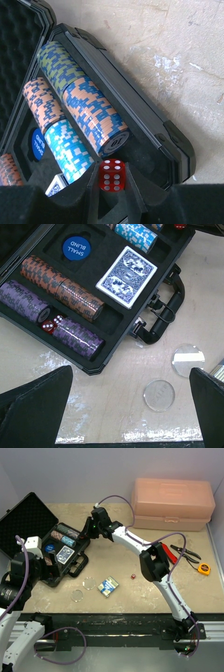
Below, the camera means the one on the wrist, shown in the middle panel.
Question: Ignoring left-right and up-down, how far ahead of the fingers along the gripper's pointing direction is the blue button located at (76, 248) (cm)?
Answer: 27.4

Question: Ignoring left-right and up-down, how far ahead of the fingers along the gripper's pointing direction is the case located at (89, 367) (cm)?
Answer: 9.4

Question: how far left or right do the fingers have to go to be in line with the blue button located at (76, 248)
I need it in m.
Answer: left 0.106

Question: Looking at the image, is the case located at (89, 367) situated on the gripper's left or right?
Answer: left

